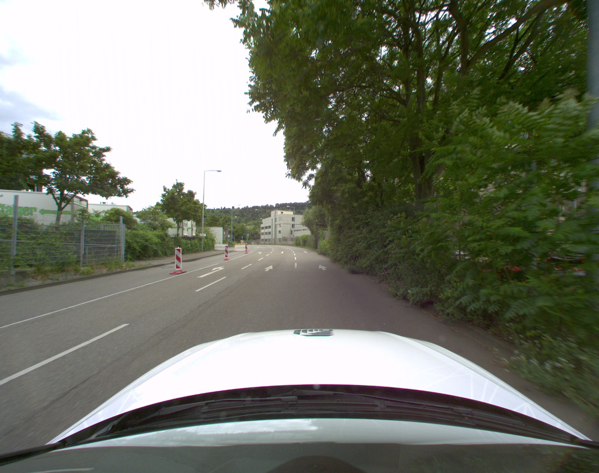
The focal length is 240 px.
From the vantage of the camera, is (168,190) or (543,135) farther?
(168,190)

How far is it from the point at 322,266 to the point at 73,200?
15113mm

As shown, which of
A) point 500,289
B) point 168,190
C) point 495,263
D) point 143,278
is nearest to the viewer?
point 500,289

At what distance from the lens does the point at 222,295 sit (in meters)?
7.13

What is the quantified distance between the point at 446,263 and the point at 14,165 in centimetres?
1983

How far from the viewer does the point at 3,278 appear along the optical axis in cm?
845

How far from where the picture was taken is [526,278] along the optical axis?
2.69m

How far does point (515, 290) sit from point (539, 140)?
177 centimetres

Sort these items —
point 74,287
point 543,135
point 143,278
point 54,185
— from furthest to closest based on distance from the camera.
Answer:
point 54,185, point 143,278, point 74,287, point 543,135

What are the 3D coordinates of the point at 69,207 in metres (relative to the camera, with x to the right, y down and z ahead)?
(-15.39, -1.94, 17.00)

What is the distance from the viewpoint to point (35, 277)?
31.0 ft

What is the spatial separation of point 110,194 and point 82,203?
265 inches

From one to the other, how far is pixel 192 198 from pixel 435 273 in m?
29.8

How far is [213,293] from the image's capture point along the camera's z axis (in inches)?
297

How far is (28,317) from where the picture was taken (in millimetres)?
5508

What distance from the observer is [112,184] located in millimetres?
15154

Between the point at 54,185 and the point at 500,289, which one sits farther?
the point at 54,185

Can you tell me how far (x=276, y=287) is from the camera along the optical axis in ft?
26.8

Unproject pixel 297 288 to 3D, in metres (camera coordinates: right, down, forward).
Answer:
(-0.04, 1.68, 7.98)

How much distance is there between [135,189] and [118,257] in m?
4.92

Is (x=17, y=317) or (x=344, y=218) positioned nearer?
(x=17, y=317)

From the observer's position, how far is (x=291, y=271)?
12.5m

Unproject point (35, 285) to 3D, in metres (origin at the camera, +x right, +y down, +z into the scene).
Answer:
(-9.31, 1.73, 9.03)
